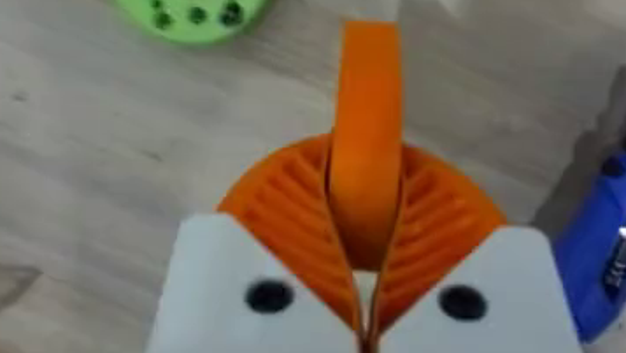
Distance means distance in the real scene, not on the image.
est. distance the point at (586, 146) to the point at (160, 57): 0.24 m
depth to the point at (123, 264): 0.41 m
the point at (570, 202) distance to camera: 0.36 m
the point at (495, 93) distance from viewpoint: 0.35 m
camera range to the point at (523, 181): 0.36 m
